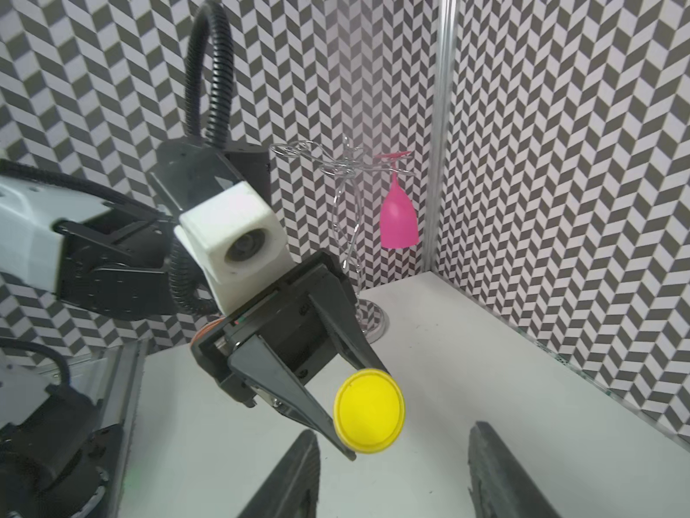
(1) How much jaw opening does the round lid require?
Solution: Roughly 0.033 m
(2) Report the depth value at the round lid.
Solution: Roughly 0.133 m
